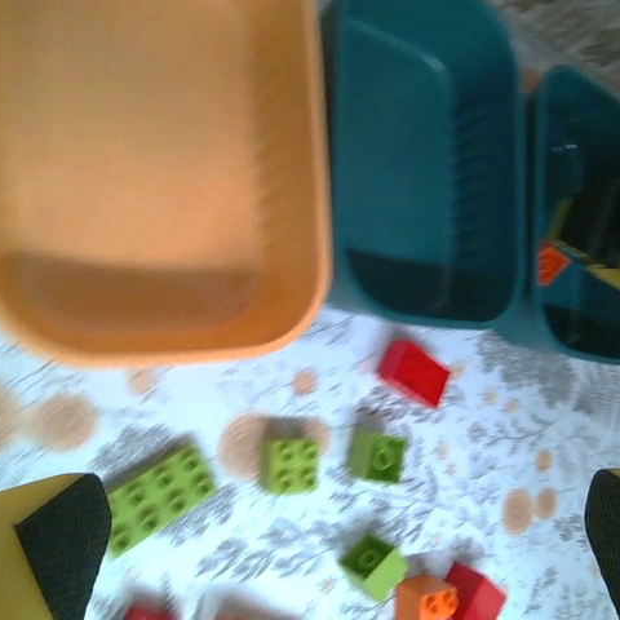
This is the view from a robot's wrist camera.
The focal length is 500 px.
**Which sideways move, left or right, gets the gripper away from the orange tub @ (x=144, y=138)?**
right

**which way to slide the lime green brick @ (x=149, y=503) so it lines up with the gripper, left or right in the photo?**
right

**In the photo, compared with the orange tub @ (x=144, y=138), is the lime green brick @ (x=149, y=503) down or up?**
down

